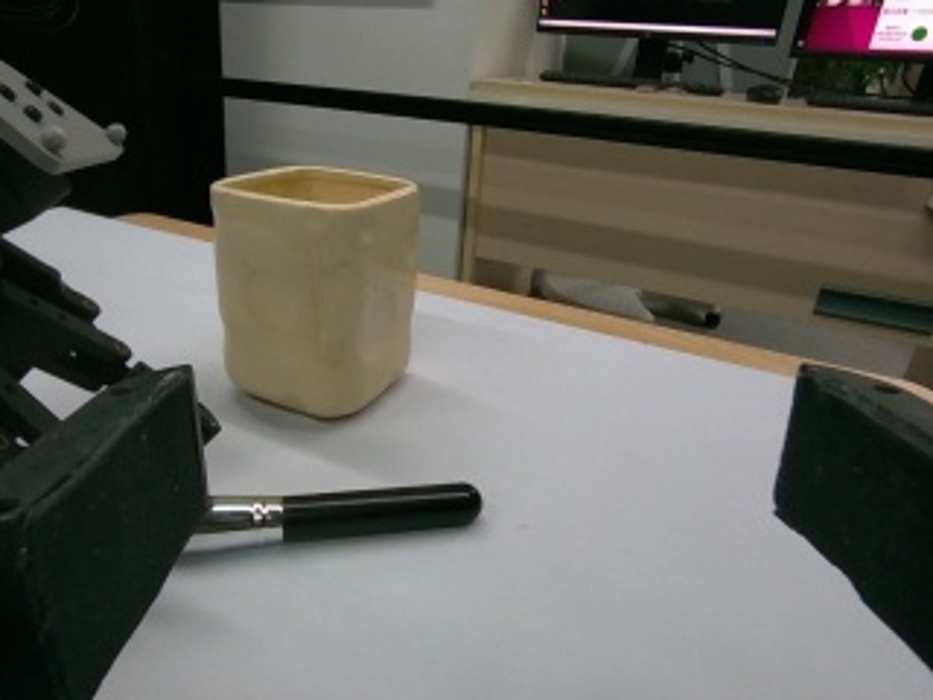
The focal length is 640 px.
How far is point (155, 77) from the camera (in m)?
1.486
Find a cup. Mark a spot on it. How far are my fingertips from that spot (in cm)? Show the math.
Where the fingertips would meet: at (486, 386), depth ≈ 11.2 cm
Cup: at (319, 284), depth ≈ 28.1 cm
Ahead = object depth - fingertip depth = 28.1 - 11.2 = 16.9 cm
Right of the fingertips ≈ -6.1 cm
Down from the fingertips ≈ -3.5 cm
Total distance = √(ahead² + right² + down²) = √(16.9² + (-6.1)² + (-3.5)²) = 18.3 cm
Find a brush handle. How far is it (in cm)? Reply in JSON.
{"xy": [383, 511], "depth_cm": 24.4}
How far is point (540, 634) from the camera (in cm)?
20.9
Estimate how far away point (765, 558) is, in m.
0.248
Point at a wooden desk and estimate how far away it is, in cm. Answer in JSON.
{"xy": [727, 220], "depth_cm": 132.8}
